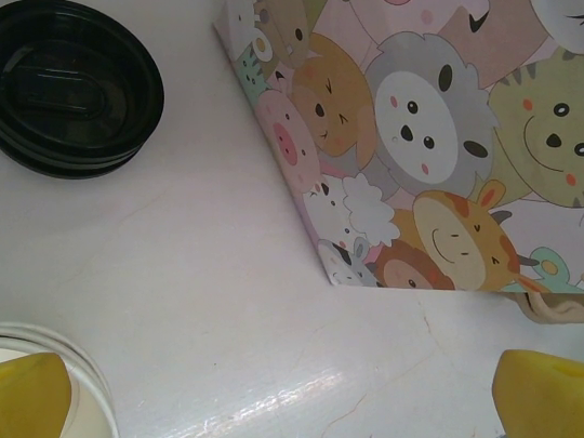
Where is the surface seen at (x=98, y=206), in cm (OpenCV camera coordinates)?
(-11.6, -0.8, 24.9)

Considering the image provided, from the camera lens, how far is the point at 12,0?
239mm

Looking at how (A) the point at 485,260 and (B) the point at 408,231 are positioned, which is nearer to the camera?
(A) the point at 485,260

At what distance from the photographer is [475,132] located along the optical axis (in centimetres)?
15.9

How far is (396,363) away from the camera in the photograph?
335mm

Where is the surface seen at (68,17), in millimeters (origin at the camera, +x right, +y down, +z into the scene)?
(-119, -107, 218)

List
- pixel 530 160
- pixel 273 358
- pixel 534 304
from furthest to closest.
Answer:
pixel 534 304 > pixel 273 358 > pixel 530 160

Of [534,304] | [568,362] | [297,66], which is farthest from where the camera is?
[534,304]

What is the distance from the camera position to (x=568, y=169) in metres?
0.138

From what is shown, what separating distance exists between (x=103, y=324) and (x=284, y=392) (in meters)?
0.128

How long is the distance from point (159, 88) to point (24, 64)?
0.068 meters

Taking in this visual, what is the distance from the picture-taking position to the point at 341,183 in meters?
0.244

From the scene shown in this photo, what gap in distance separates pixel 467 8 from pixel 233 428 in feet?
0.854

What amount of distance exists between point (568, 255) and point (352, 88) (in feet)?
0.370

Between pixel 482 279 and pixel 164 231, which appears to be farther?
pixel 164 231

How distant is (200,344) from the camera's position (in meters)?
0.267

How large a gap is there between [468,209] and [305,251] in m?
0.149

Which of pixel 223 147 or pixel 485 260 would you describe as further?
pixel 223 147

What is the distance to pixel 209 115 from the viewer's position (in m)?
0.287

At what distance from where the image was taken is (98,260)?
0.246 metres

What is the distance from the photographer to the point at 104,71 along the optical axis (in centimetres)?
23.7

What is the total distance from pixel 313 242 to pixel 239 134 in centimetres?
9.3

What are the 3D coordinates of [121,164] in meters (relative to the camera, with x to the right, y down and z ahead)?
(-0.096, -0.030, 0.235)
